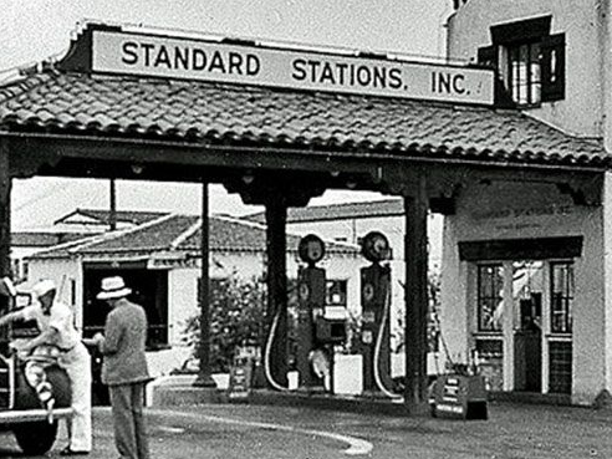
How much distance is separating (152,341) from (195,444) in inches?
1062

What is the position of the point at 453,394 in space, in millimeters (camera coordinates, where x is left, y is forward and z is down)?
(-1845, 21128, 2073)

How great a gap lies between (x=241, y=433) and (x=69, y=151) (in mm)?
3697

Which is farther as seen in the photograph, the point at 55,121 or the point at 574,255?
the point at 574,255

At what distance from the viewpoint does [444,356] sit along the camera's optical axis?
87.0 feet

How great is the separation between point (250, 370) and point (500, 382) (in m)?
3.81

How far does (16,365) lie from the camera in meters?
15.6

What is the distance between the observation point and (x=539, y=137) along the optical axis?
2333cm

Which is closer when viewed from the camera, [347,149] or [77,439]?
[77,439]

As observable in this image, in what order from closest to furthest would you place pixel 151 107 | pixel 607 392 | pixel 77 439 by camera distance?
1. pixel 77 439
2. pixel 151 107
3. pixel 607 392

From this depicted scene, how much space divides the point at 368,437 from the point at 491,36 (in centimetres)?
922

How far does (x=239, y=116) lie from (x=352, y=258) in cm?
2540

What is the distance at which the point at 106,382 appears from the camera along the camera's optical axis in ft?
50.4

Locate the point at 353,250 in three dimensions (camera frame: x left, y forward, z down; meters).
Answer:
(-1.29, 45.32, 0.57)

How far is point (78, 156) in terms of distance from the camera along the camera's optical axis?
18593 mm

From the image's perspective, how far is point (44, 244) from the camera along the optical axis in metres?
59.1

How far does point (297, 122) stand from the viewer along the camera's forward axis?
2085 cm

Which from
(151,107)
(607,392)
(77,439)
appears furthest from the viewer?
(607,392)

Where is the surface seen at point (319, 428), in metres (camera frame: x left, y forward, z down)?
(-0.15, 19.68, 2.33)

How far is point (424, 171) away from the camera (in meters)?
21.6

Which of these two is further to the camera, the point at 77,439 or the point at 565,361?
the point at 565,361

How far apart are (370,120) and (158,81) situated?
111 inches

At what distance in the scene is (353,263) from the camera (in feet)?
150
